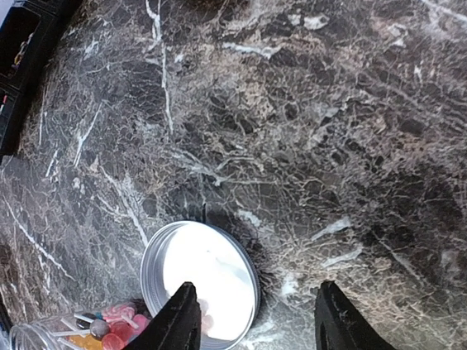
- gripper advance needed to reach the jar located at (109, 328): 0.013 m
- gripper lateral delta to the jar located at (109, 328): Left by 0.092 m
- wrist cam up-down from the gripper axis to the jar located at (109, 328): Down by 0.072 m
